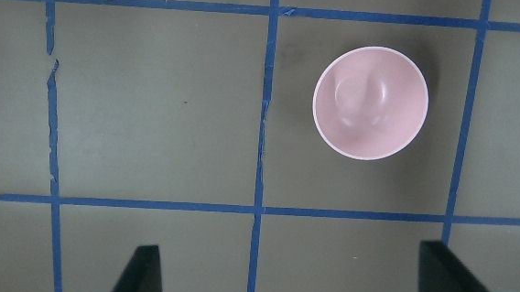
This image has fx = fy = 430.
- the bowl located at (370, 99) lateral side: Right.
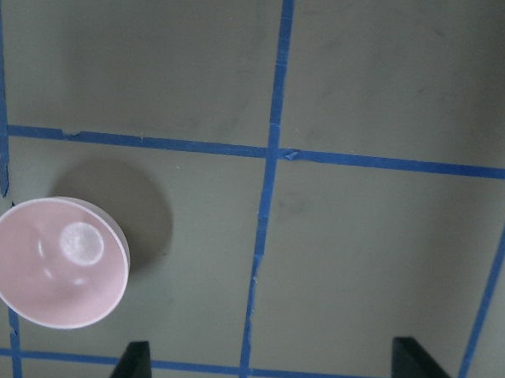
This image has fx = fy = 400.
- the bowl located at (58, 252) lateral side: Left.
